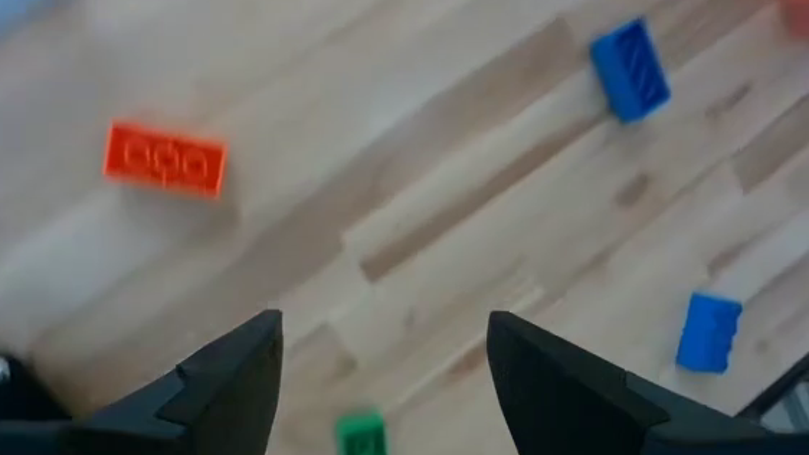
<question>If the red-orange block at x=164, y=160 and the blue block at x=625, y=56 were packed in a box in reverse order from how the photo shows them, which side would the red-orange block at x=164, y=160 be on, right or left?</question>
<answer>Right.</answer>
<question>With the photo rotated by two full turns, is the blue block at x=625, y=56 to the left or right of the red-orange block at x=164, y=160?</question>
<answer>Right.</answer>
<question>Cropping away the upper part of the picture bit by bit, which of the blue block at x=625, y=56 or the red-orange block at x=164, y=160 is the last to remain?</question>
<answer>The red-orange block.</answer>
